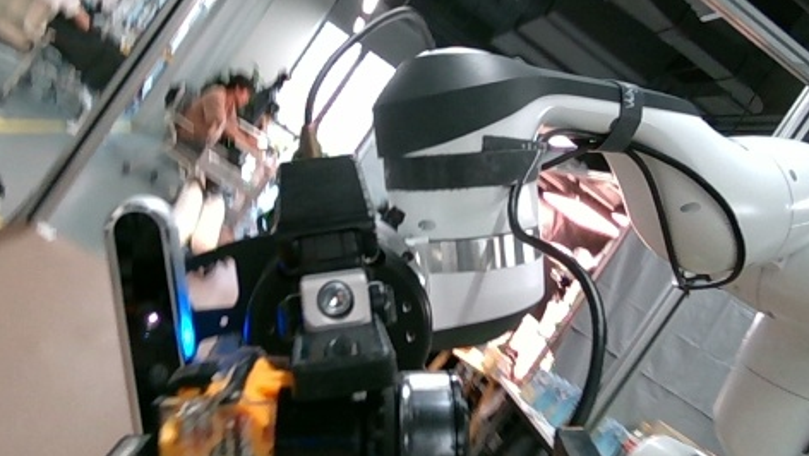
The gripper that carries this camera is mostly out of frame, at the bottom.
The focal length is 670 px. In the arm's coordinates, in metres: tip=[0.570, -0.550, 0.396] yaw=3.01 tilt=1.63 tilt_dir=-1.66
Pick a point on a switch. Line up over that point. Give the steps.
Switch: at (211, 455)
Spot straight below the gripper: (361, 443)
Gap right in the picture ≈ -0.029 m
Gap up in the picture ≈ -0.016 m
Picture right, in the arm's axes = (cos(yaw), sin(yaw)) = (cos(3.01), sin(3.01)) = (-0.991, 0.131)
Picture up, in the arm's axes = (-sin(yaw), cos(yaw)) = (-0.131, -0.991)
Move = gap right × picture right + gap up × picture up = -0.029 × (-0.991, 0.131) + (-0.016) × (-0.131, -0.991) = (0.031, 0.012) m
Goal = tip + move = (0.570, -0.550) + (0.031, 0.012) = (0.601, -0.538) m
Length of the move = √(0.031² + 0.012²) = 0.033 m
Already lined up (within 0.02 m)? 0.033 ≥ 0.02, so no
